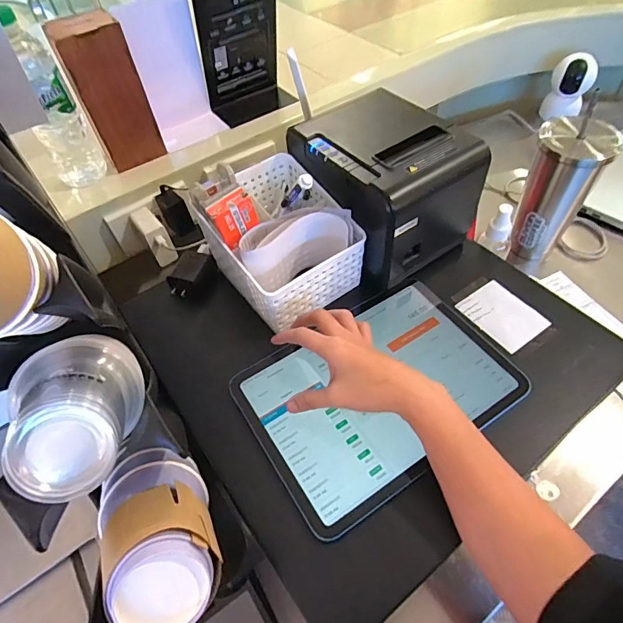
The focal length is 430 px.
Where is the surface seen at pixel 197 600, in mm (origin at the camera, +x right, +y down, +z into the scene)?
(-75, 190, 282)

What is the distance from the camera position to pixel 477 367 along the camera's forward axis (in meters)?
0.426

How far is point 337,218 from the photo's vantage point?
45.1 centimetres

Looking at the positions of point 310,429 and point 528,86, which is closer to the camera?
point 310,429

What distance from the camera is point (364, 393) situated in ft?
1.146

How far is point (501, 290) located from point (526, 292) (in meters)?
0.028

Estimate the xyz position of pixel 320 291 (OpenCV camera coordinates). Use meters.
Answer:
(0.010, -0.022, 0.467)

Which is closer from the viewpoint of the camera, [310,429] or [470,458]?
[470,458]

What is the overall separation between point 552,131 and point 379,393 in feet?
1.356

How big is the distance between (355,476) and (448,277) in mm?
256

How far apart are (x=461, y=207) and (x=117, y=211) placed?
17.88 inches

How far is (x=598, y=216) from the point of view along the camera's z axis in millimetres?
695

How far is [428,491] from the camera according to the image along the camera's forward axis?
0.360 m

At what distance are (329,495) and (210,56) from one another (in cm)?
59.3

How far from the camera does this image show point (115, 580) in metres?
0.266

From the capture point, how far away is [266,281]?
1.471 ft

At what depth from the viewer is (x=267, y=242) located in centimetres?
43.7

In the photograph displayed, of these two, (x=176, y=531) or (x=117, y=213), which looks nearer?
(x=176, y=531)

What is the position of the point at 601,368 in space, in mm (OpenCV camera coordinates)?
(281, 55, 416)

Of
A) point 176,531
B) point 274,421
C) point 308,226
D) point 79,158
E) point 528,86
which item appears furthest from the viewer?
point 528,86

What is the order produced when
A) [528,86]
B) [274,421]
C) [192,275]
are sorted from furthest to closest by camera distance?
[528,86] → [192,275] → [274,421]

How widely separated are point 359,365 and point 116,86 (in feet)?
1.502

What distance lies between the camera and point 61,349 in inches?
13.41
